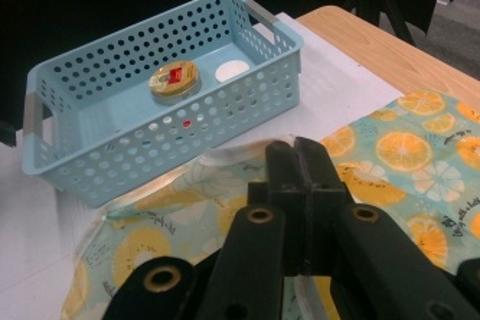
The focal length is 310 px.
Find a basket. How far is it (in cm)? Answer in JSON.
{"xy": [117, 137], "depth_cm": 28.6}
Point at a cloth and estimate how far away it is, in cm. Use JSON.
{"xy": [472, 193], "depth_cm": 26.6}
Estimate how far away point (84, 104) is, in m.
0.451
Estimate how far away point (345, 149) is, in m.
0.319
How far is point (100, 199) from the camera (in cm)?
33.2
